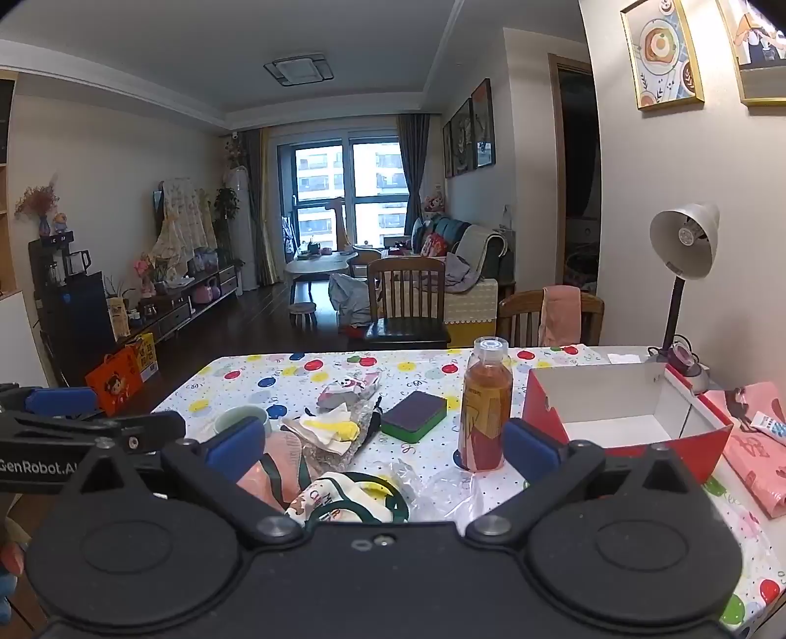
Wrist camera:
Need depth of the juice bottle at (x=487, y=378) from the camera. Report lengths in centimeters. Approx. 42.3 centimeters.
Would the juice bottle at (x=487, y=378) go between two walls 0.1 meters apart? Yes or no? Yes.
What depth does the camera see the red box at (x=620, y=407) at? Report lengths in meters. Approx. 0.523 meters.
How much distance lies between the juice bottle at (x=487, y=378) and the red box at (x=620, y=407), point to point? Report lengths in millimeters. Approx. 303 millimeters.
